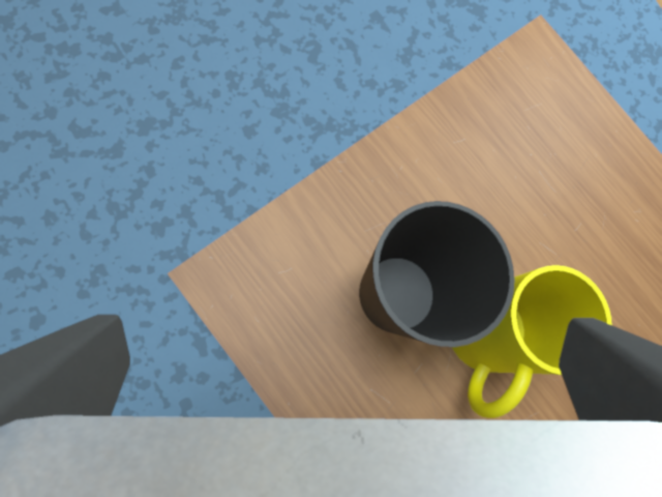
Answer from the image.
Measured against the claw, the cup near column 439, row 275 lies right.
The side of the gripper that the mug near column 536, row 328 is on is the right.
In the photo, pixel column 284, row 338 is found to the left of the gripper.
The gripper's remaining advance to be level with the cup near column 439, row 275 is 24.3 cm.
